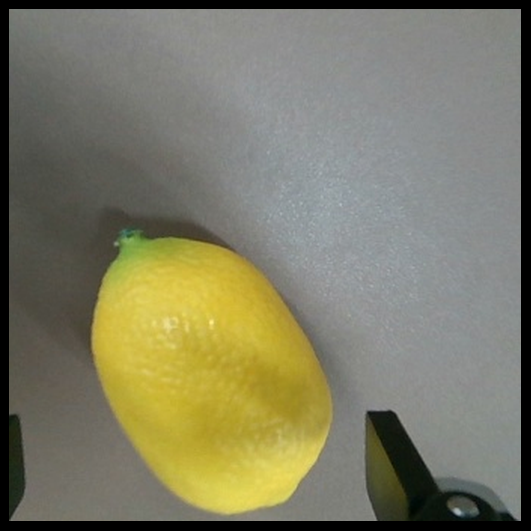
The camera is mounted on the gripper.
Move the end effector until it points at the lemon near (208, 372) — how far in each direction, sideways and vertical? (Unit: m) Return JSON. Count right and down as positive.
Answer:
{"right_m": 0.004, "down_m": -0.017}
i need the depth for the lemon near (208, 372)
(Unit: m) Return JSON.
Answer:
{"answer_m": 0.154}
